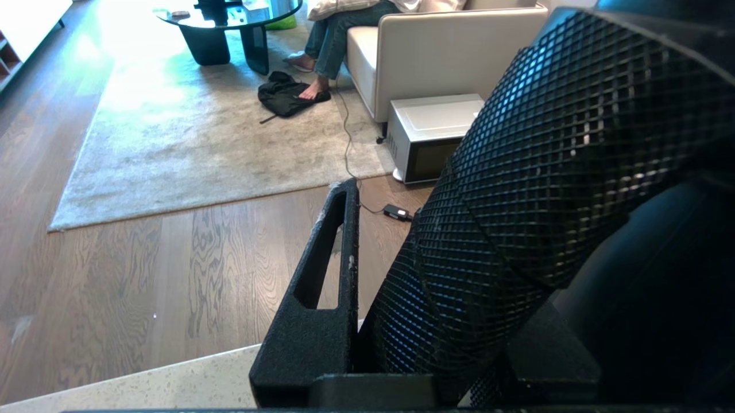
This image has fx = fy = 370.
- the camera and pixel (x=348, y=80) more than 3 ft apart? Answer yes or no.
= Yes
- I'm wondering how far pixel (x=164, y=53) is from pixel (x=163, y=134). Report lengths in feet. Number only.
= 3.4
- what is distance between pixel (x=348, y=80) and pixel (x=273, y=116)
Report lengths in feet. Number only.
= 1.9
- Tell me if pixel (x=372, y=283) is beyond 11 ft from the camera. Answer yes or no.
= No
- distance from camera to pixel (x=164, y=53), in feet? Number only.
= 9.0
